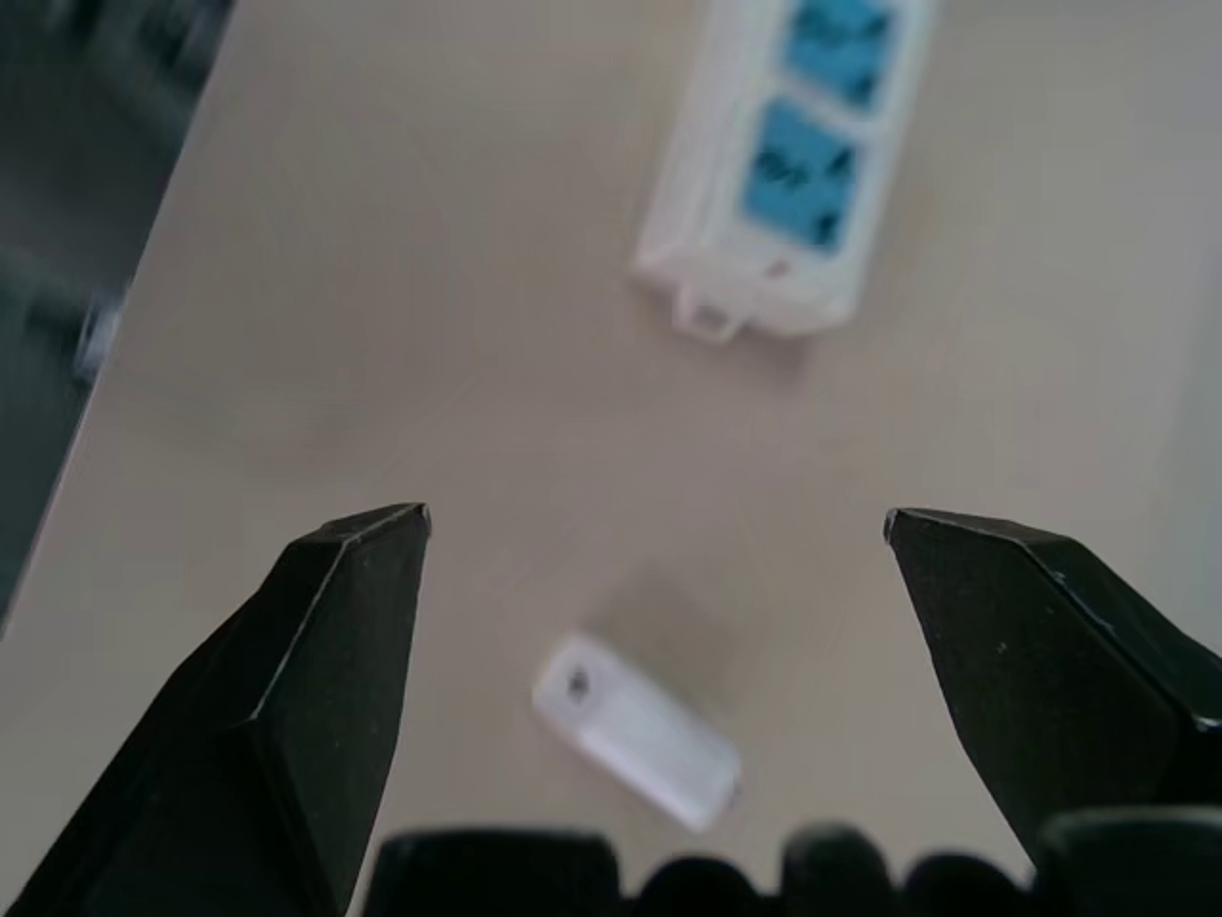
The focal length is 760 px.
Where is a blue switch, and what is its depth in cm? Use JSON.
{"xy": [804, 167], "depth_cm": 20.6}
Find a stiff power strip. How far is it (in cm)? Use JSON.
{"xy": [766, 214], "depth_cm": 20.3}
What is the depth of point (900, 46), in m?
0.218
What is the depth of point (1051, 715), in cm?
7.0
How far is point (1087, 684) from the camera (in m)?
0.066
